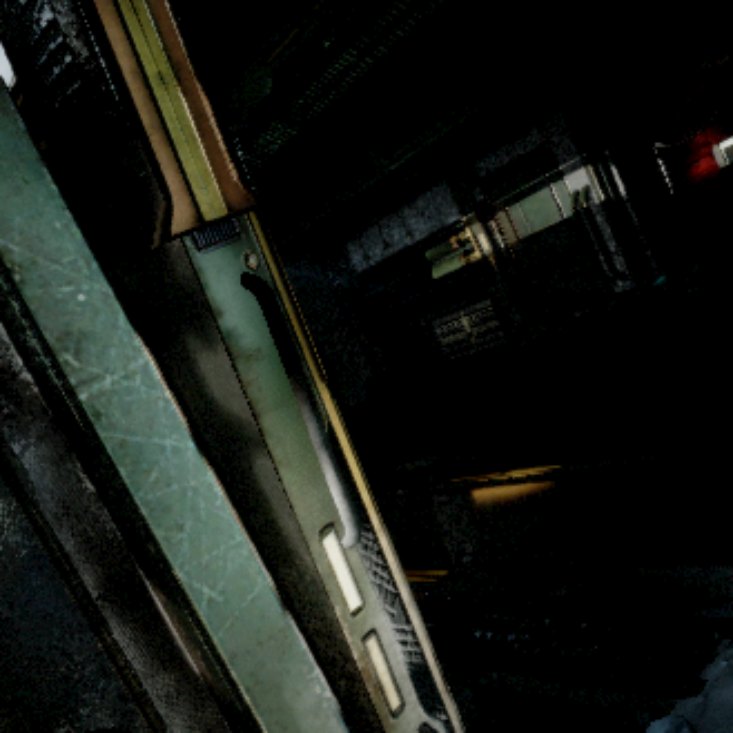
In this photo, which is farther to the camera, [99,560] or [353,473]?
[99,560]

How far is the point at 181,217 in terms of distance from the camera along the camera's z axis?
1.10 metres

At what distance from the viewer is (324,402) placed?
4.19 ft

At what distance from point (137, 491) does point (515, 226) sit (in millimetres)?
9643

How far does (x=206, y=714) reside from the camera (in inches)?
55.6

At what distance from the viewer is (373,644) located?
1.32m

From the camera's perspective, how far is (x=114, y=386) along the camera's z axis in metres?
1.14

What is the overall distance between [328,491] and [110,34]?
80 cm

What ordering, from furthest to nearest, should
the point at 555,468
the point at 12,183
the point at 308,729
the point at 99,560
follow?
the point at 555,468 > the point at 99,560 > the point at 308,729 > the point at 12,183

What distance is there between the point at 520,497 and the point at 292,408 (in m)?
5.44

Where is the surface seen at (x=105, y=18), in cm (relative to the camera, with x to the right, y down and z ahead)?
(-38, -49, 104)

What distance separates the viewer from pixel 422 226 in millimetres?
11249

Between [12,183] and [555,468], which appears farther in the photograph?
[555,468]

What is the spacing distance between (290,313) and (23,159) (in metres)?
0.49

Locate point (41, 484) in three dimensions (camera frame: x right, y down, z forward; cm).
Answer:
(-79, 29, 164)

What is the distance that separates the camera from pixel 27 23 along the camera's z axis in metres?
1.14

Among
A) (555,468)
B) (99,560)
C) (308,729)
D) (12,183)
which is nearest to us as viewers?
(12,183)

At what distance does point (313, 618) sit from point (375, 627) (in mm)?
120

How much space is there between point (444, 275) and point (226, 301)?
412 inches

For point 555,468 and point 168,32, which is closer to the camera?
point 168,32

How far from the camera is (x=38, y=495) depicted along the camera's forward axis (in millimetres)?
1730

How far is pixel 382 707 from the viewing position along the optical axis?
1321mm

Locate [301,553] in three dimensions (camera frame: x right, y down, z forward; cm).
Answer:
(-12, 34, 125)
